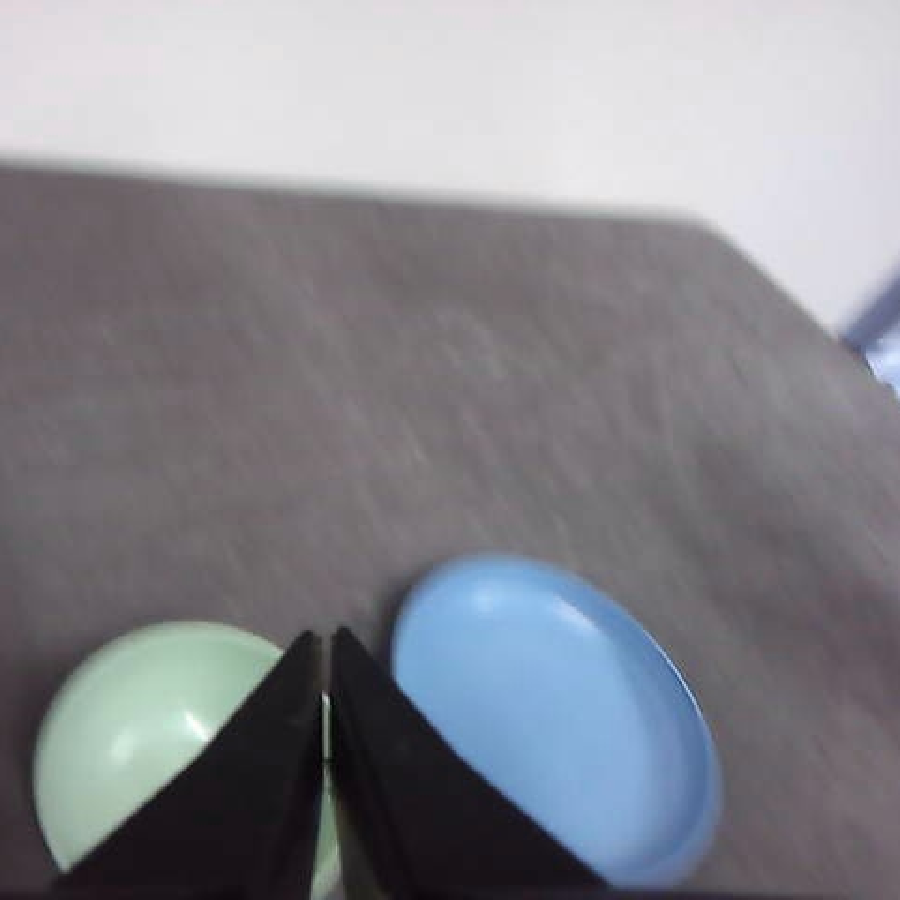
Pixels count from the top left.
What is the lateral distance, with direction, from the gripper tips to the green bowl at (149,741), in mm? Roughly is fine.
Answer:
My estimate is 86 mm left.
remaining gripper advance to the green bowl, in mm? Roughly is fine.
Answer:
226 mm from the fingertips.
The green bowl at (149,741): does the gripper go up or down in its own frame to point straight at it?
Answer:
Shift down.
